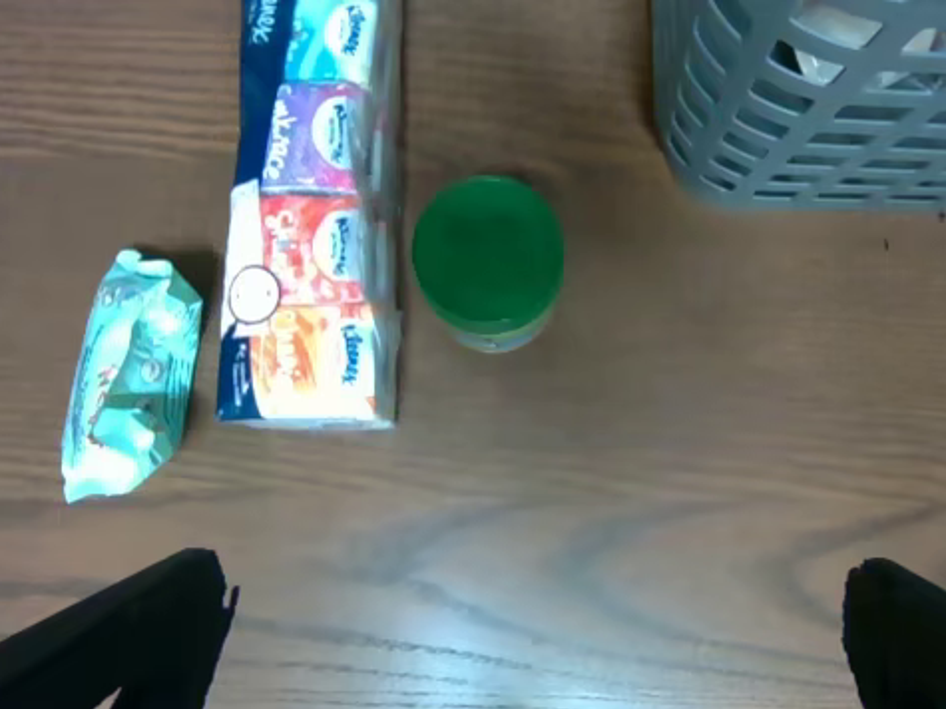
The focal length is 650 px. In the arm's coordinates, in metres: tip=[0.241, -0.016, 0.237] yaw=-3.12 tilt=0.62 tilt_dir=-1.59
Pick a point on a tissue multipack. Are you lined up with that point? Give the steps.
Tissue multipack: pixel (313, 220)
Where the gripper would land if it went straight down: (517, 501)
Offset right in the picture ≈ -0.097 m
Offset up in the picture ≈ 0.130 m
Picture right, in the arm's axes = (cos(yaw), sin(yaw)) = (cos(-3.12), sin(-3.12)) = (-1.000, -0.022)
Picture up, in the arm's axes = (-sin(yaw), cos(yaw)) = (0.022, -1.000)
Move = offset right × picture right + offset up × picture up = -0.097 × (-1.000, -0.022) + 0.130 × (0.022, -1.000) = (0.100, -0.128) m
Goal = tip + move = (0.241, -0.016) + (0.100, -0.128) = (0.341, -0.144) m
Length of the move = √(0.100² + (-0.128)²) = 0.162 m
Lined up (within 0.02 m)? 0.162 ≥ 0.02, so no
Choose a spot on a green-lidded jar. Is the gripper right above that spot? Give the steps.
Green-lidded jar: pixel (488, 253)
Where the gripper would land if it went straight down: (517, 501)
Offset right in the picture ≈ -0.015 m
Offset up in the picture ≈ 0.107 m
Picture right, in the arm's axes = (cos(yaw), sin(yaw)) = (cos(-3.12), sin(-3.12)) = (-1.000, -0.022)
Picture up, in the arm's axes = (-sin(yaw), cos(yaw)) = (0.022, -1.000)
Move = offset right × picture right + offset up × picture up = -0.015 × (-1.000, -0.022) + 0.107 × (0.022, -1.000) = (0.017, -0.107) m
Goal = tip + move = (0.241, -0.016) + (0.017, -0.107) = (0.258, -0.123) m
Length of the move = √(0.017² + (-0.107)²) = 0.108 m
Lined up (within 0.02 m)? 0.108 ≥ 0.02, so no
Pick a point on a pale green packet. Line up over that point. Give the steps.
Pale green packet: pixel (130, 375)
Where the gripper would land if it went straight down: (517, 501)
Offset right in the picture ≈ -0.187 m
Offset up in the picture ≈ 0.059 m
Picture right, in the arm's axes = (cos(yaw), sin(yaw)) = (cos(-3.12), sin(-3.12)) = (-1.000, -0.022)
Picture up, in the arm's axes = (-sin(yaw), cos(yaw)) = (0.022, -1.000)
Move = offset right × picture right + offset up × picture up = -0.187 × (-1.000, -0.022) + 0.059 × (0.022, -1.000) = (0.188, -0.055) m
Goal = tip + move = (0.241, -0.016) + (0.188, -0.055) = (0.429, -0.071) m
Length of the move = √(0.188² + (-0.055)²) = 0.196 m
Lined up before moving (within 0.02 m)? 0.196 ≥ 0.02, so no
